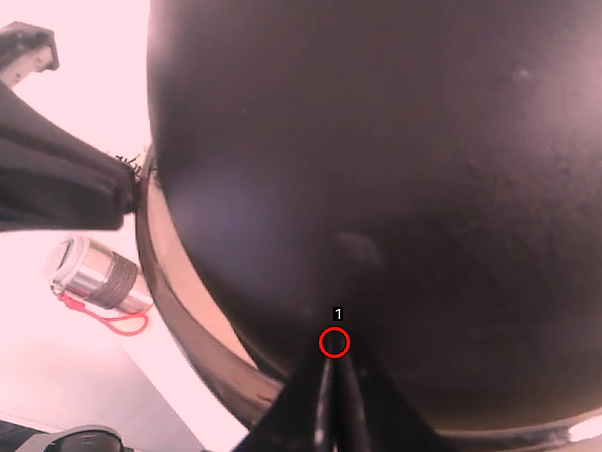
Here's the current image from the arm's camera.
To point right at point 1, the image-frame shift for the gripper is up.
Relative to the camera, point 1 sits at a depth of 4 inches.
